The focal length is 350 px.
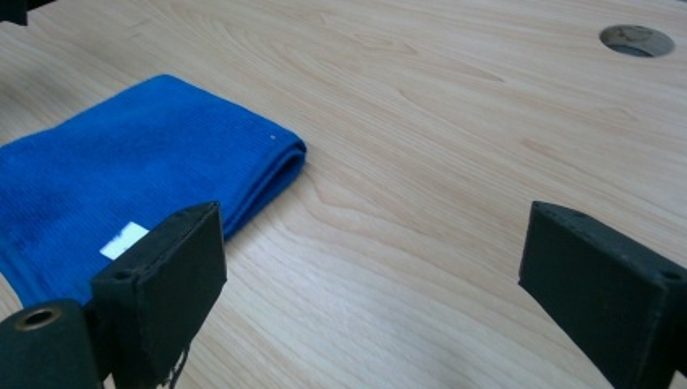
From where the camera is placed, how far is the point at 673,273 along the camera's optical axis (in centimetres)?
6.0

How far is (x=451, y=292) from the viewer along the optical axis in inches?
6.32

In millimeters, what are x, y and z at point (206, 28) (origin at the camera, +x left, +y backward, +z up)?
(133, -341, 162)

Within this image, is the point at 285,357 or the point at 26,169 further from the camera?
the point at 26,169

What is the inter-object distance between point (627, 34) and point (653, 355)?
32.0cm

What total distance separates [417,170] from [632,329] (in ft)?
0.49

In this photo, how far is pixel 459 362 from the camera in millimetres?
143

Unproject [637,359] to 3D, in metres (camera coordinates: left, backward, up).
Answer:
(-0.053, -0.063, -0.030)

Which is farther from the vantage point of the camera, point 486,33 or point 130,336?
point 486,33

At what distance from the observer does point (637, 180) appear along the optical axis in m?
0.19

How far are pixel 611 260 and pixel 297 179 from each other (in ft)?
0.54

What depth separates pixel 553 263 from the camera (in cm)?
8.2

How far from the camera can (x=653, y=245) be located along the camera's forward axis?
167 mm

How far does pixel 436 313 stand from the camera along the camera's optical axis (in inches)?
6.12

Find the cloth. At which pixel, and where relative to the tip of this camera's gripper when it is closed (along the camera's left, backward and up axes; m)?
(138, 179), offset (0.126, -0.089, 0.015)

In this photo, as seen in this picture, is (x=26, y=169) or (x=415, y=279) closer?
(x=415, y=279)

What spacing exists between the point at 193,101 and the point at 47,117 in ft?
0.46

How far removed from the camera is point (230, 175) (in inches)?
7.52
